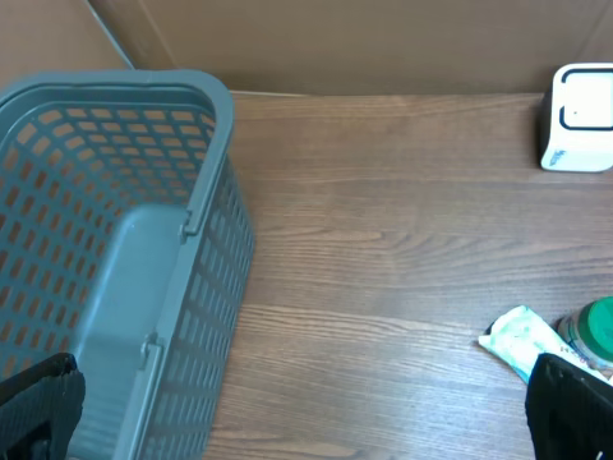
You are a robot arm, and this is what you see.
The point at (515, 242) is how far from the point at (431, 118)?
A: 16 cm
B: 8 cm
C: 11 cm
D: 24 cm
D: 24 cm

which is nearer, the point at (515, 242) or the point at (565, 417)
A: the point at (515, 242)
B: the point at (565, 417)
B: the point at (565, 417)

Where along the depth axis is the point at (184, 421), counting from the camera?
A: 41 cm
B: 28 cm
A: 41 cm

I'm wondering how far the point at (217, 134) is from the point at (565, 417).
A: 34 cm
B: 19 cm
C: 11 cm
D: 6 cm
A: 34 cm

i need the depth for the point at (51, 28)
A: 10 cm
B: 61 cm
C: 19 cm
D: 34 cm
B: 61 cm

